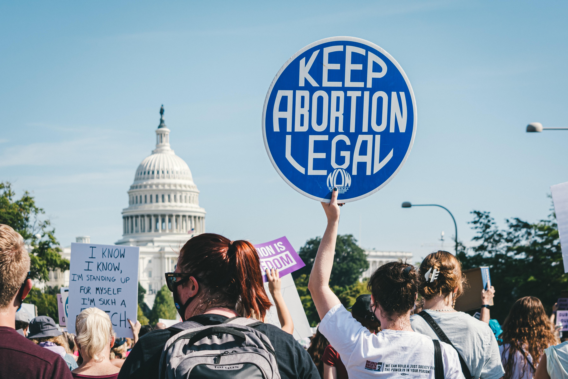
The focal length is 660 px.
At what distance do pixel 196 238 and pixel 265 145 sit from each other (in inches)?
24.2

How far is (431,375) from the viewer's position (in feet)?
9.86

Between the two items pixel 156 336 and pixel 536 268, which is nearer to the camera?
pixel 156 336

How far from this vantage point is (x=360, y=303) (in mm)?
4480

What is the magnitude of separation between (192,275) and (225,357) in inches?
19.4

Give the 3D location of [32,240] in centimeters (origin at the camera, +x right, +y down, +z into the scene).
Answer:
(-1408, 284, 3703)

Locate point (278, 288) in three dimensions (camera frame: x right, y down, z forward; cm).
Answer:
(-3, 58, 389)

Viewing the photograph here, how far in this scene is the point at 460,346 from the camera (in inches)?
136

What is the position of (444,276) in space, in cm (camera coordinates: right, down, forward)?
(91, 49, 375)

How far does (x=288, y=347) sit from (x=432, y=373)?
2.47 ft

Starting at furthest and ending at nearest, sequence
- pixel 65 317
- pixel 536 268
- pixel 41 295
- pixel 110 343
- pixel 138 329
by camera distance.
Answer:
pixel 41 295 > pixel 536 268 > pixel 65 317 > pixel 138 329 > pixel 110 343

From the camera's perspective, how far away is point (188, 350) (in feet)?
7.64

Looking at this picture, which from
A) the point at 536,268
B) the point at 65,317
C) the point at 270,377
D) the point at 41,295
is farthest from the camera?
the point at 41,295

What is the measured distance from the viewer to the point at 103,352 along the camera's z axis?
14.9ft

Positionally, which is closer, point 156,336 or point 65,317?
point 156,336

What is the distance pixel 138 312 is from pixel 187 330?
7954 centimetres

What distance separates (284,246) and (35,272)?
110 ft

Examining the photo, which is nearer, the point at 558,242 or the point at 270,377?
the point at 270,377

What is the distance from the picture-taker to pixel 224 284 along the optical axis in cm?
272

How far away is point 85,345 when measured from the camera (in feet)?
14.8

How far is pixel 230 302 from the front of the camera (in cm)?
273

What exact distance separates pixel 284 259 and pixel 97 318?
218 centimetres

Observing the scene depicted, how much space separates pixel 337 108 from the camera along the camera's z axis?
123 inches
